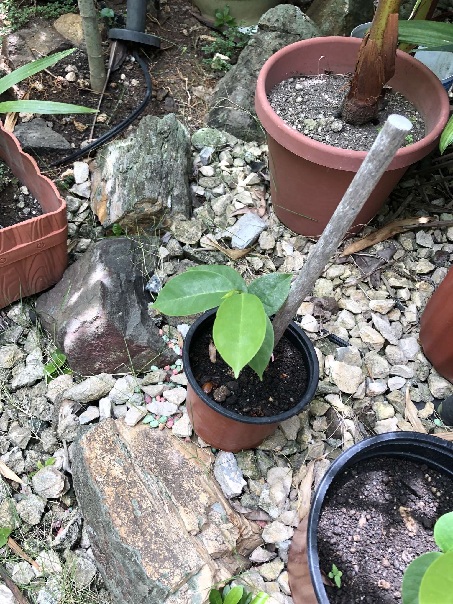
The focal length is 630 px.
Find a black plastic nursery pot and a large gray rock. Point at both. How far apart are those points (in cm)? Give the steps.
Black plastic nursery pot: pixel (229, 421), depth ≈ 64.5 cm
Large gray rock: pixel (104, 312), depth ≈ 75.1 cm
Gap across the image ≈ 18.4 cm
Depth gap = 75.1 - 64.5 = 10.6 cm
Total distance = sqrt(gap across the image^2 + depth gap^2) = sqrt(18.4^2 + 10.6^2) = 21.2 cm
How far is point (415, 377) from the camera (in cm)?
78.3
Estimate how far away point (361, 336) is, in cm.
80.8
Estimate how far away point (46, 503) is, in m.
0.707
